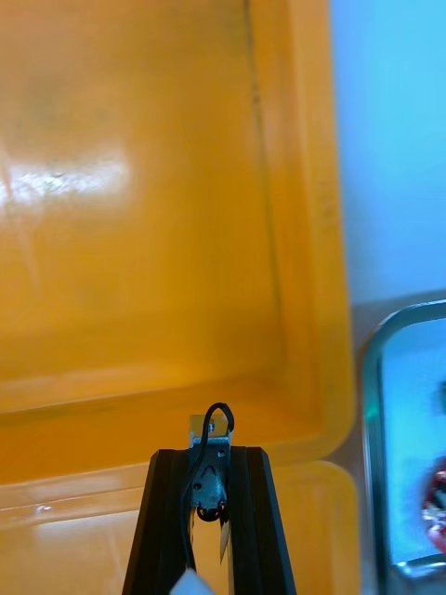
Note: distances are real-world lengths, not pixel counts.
The estimated distance from the point at (137,329) to the point at (347,387) is 13.3 cm.
The estimated distance from the point at (391,260) to the point at (143,178) is 16.6 cm.
The estimated distance from the point at (170,243) to the point at (426,385) is 20.6 cm.
The point at (137,329) has a depth from the camera of 24.1 cm.
The camera sees the point at (347,387) at a depth of 18.3 cm.
The point at (71,292) appears at a camera distance of 23.2 cm.
The point at (426,385) is farther from the camera than the point at (143,178) by 4.1 cm.
The z-distance from the camera to the point at (170,243) is 22.8 cm.
